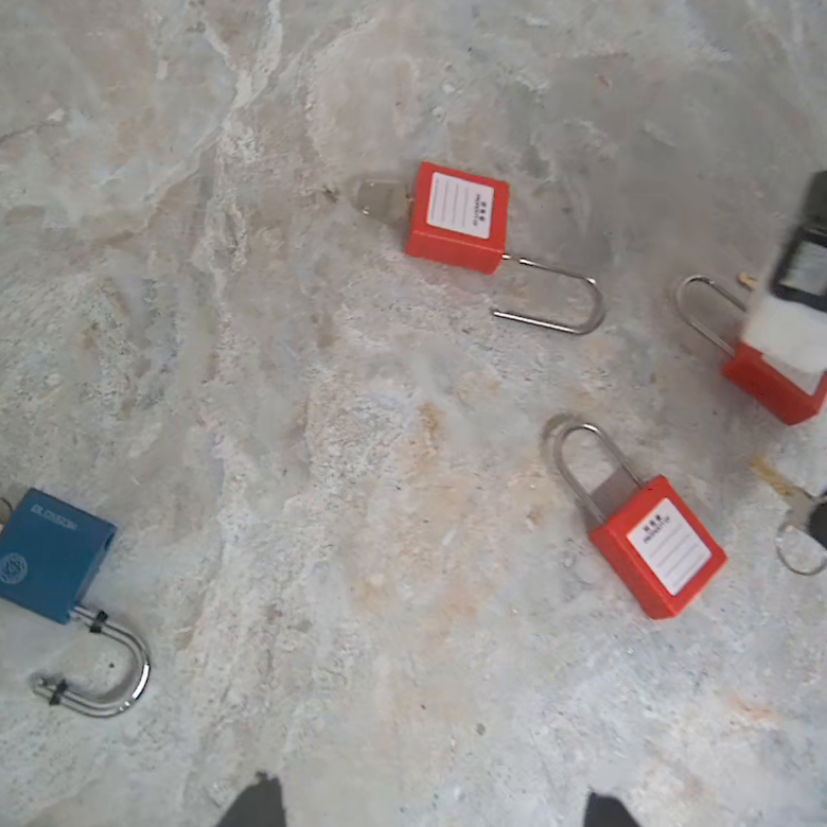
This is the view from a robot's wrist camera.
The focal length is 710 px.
Prompt: Is the cropped red padlock @ (x=657, y=545) farther from the camera than the blue padlock @ (x=50, y=545), or is it the other way around?
Options: the blue padlock | the cropped red padlock
Response: the cropped red padlock

Prompt: Do you know how wide the cropped red padlock @ (x=657, y=545) is?
Options: 6.3 cm | 2.8 cm | 4.2 cm | 1.9 cm
Response: 4.2 cm

